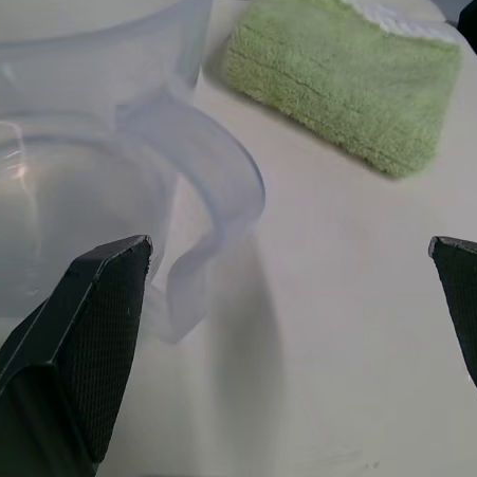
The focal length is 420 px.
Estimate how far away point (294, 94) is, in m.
0.214
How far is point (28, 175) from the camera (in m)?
0.177
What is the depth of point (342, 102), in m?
0.219
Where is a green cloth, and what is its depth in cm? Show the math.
Location: (345, 74)
Endpoints: (242, 14), (442, 118)
Apparent size = sqrt((442 - 242)^2 + (118 - 14)^2) = 225 px
Real size ≈ 12.4 cm
Depth = focal length * real size / apparent size = 420 * 12.4 / 225 = 23.1 cm
